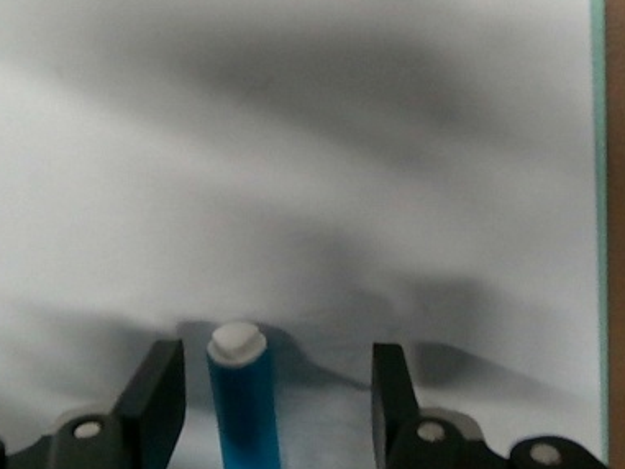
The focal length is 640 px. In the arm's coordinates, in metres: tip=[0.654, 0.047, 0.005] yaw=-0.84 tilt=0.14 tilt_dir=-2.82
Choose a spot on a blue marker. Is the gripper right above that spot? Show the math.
Blue marker: at (246, 440)
Going straight down, the gripper lands at: (283, 370)
Gap right in the image: about -0.008 m
Gap up in the image: about -0.014 m
Image right, in the arm's axes = (cos(yaw), sin(yaw)) = (cos(-0.84), sin(-0.84)) = (0.667, -0.745)
Image up, in the arm's axes = (-sin(yaw), cos(yaw)) = (0.745, 0.667)
Move = gap right * image right + gap up * image up = -0.008 * (0.667, -0.745) + (-0.014) * (0.745, 0.667) = (-0.016, -0.003) m
New position = tip + move = (0.654, 0.047) + (-0.016, -0.003) = (0.638, 0.044) m
Distance to move = sqrt((-0.016)^2 + (-0.003)^2) = 0.016 m
Lined up (within 0.02 m)? 0.016 < 0.02, so yes
